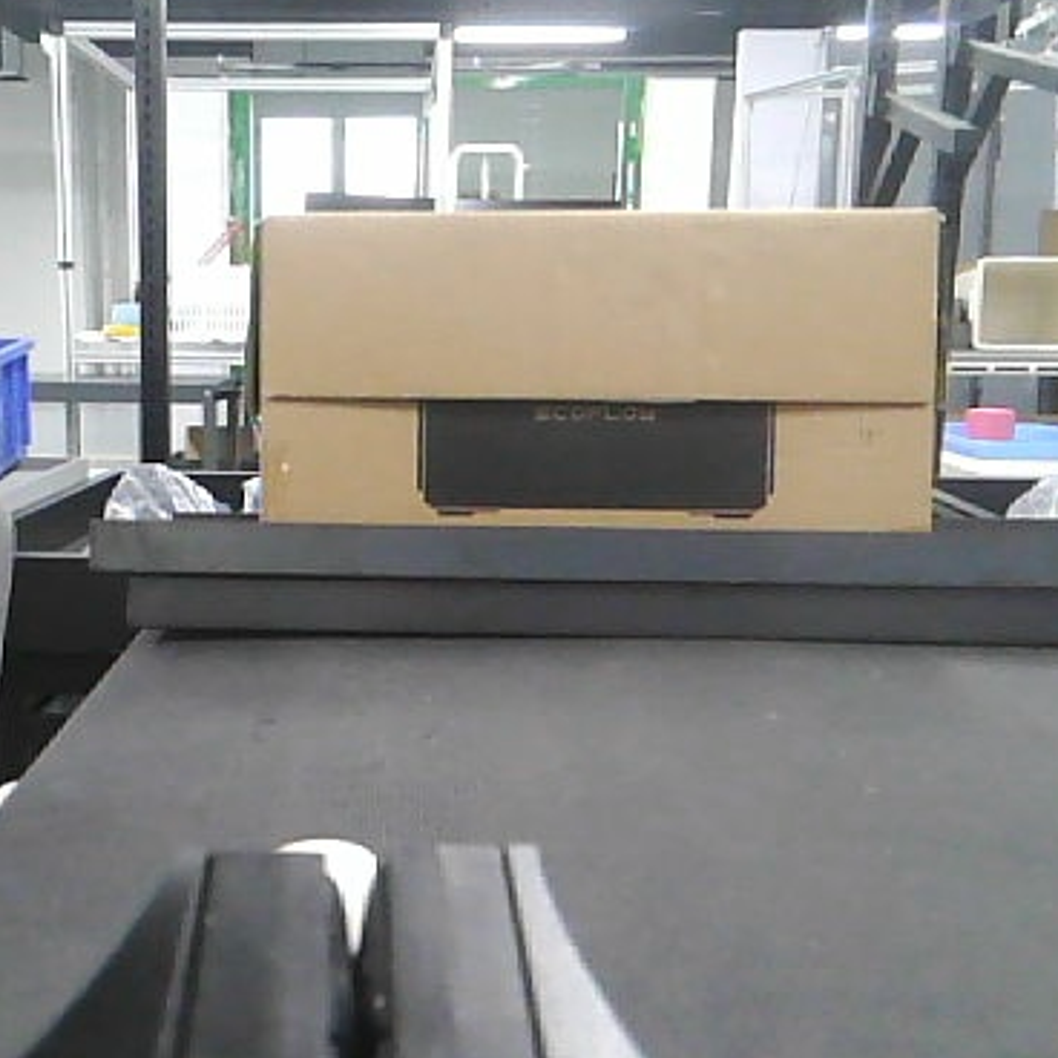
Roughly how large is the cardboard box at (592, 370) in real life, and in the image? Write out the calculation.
True size ~ 45.0 cm
Opposite edges: (263, 370), (935, 370)
Size in pixels = 935 - 263 = 672 px
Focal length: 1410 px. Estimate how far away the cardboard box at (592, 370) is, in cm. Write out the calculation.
Distance from the camera = focal length * true size / size in pixels = 1410 * 45.0 / 672 = 94.4 cm
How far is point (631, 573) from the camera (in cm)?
94.5
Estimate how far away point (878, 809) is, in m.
0.66
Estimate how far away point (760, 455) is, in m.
0.96
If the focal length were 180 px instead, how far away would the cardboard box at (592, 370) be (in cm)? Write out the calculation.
Distance from the camera = focal length * true size / size in pixels = 180 * 45.0 / 672 = 12.1 cm
